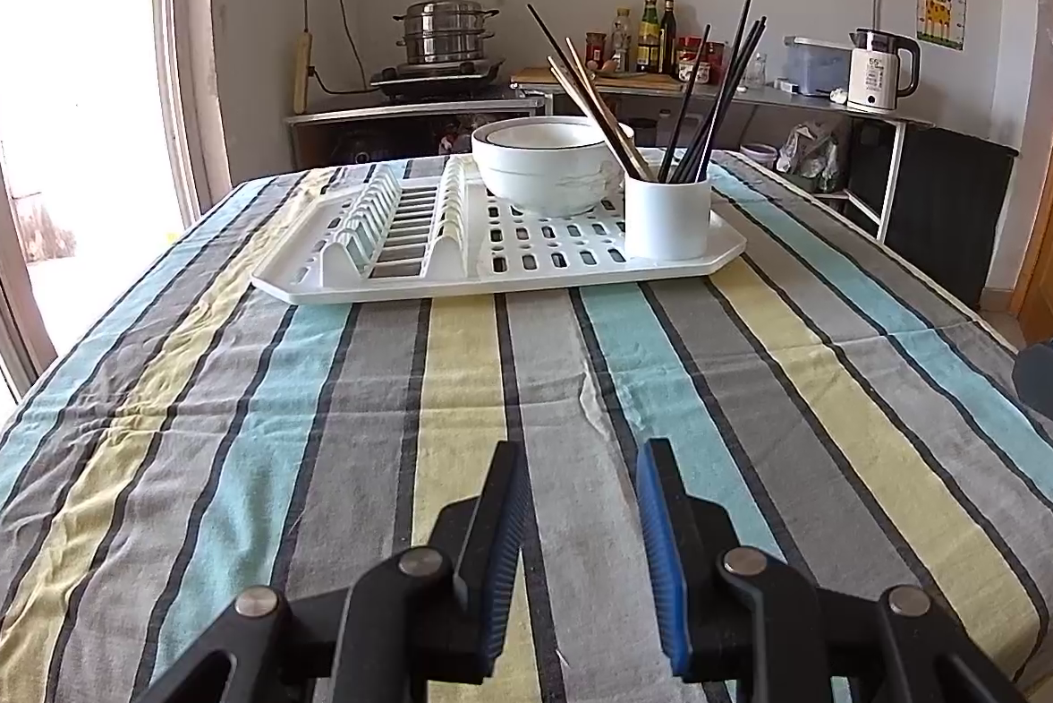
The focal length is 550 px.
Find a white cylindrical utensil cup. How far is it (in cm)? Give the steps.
Position in the image: (668, 218)
Endpoints: (625, 218), (709, 221)
Span in pixels = sqrt((709 - 625)^2 + (221 - 218)^2) = 84 px
Real span: about 6.4 cm
Depth = focal length * real span / span in pixels = 550 * 6.4 / 84 = 41.9 cm
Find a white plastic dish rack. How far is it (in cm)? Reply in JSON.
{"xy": [390, 237], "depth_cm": 46.5}
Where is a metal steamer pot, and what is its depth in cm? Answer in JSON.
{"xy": [445, 27], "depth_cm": 136.7}
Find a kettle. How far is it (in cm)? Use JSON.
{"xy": [878, 88], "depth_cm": 126.3}
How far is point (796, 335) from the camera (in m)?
0.347
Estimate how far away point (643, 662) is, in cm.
15.8
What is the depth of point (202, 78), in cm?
99.9
